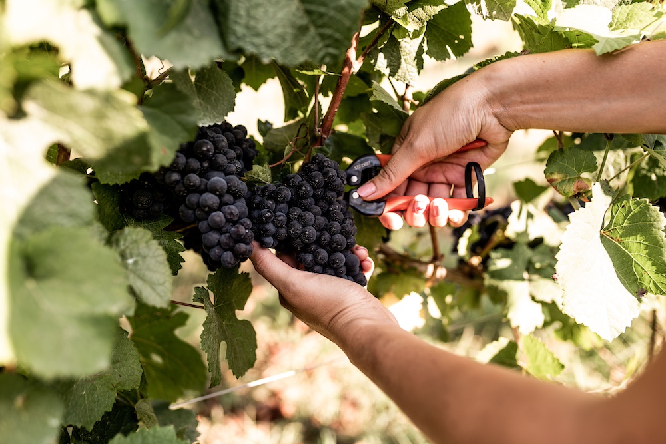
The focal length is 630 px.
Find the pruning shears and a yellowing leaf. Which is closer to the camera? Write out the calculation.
Pruning shears: pixel (402, 202), depth ≈ 82.5 cm
Yellowing leaf: pixel (593, 273), depth ≈ 74.0 cm
Depths: 74.0 < 82.5
Closer to the camera: yellowing leaf
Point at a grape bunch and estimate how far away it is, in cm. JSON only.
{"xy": [214, 192], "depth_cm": 64.1}
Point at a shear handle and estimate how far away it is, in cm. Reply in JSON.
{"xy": [450, 201], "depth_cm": 82.2}
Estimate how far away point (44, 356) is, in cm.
47.3
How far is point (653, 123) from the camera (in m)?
0.711
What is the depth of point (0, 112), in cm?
49.8
